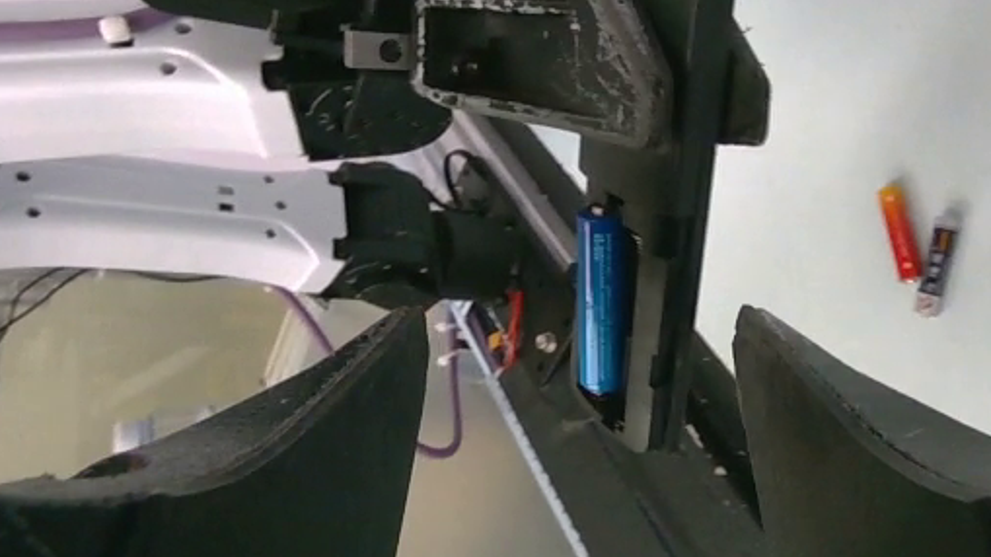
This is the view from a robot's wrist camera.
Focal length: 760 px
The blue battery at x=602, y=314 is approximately 0.5 in in width.
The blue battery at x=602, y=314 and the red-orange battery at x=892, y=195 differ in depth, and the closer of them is the blue battery.
